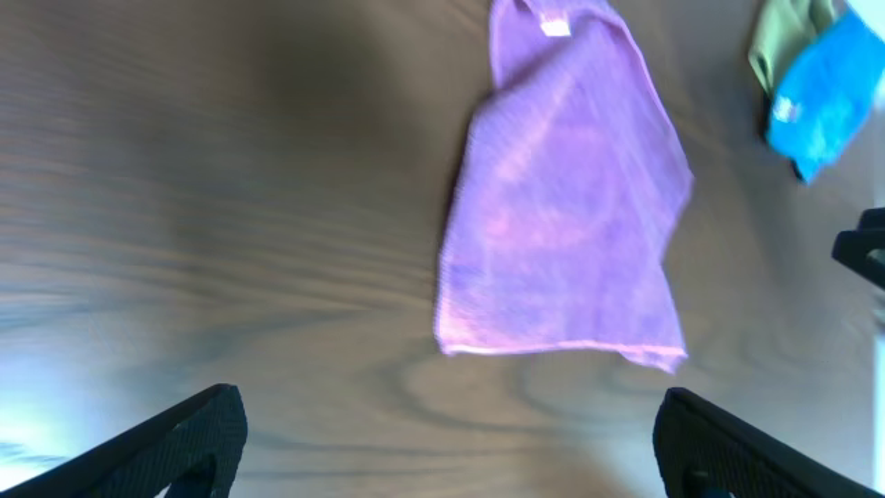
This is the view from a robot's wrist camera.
Query: lateral offset of the cloth near (573, 191) from the end effector's fingertips. Report lengths in millimetres. Roughly is fine. Answer in JSON. Positive means right.
Result: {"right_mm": 92}
Query: Tell me how much farther the gripper must advance to line up with the cloth near (573, 191). Report lengths in millimetres. Roughly is fine. Answer in JSON.
Result: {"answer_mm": 241}
